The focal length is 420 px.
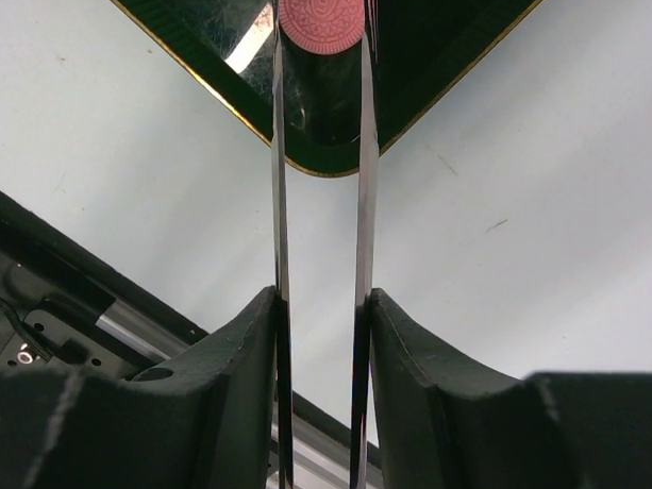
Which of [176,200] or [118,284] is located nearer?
[176,200]

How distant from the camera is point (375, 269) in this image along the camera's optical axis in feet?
0.802

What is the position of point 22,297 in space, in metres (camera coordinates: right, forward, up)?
(-0.189, 0.257, -0.033)

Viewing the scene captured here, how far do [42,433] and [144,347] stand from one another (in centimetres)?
26.6

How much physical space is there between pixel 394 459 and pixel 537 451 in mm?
62

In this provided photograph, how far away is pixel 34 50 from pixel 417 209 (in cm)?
20.7

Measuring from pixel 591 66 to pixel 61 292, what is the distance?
0.320m

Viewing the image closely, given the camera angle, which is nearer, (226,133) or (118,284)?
(226,133)

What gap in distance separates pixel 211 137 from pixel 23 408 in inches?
7.80

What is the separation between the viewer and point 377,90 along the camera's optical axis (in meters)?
0.198

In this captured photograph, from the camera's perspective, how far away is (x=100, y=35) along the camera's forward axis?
19.6 cm

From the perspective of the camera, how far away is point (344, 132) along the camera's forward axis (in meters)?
0.208

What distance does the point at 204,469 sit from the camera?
0.064m

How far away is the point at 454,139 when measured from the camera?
0.211 metres

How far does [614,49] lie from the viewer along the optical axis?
0.191 m

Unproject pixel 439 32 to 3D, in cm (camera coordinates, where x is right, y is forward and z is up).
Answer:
(5.2, 18.8, 9.6)

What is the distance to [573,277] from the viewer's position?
0.794ft

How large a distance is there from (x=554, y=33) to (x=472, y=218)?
0.311ft

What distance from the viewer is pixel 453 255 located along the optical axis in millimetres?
239

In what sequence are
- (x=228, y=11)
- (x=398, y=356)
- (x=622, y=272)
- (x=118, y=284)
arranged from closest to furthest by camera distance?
(x=398, y=356) → (x=228, y=11) → (x=622, y=272) → (x=118, y=284)

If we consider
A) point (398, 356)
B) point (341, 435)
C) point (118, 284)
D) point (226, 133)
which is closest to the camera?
point (398, 356)

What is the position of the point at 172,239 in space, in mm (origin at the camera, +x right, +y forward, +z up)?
(-88, 240, 3)

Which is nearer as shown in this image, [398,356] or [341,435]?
[398,356]
